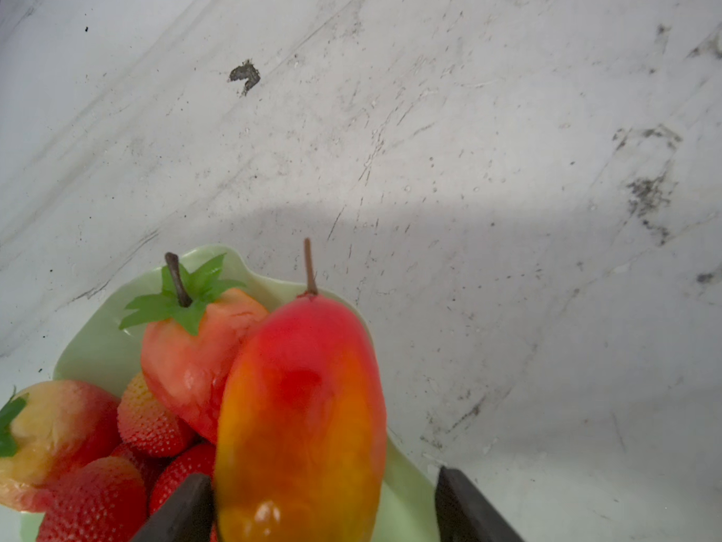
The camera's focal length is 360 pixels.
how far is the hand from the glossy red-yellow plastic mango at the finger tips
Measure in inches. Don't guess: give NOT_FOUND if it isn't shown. 0.8 inches.
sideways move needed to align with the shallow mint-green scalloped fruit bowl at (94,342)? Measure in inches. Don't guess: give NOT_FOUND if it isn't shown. Left by 4.9 inches.
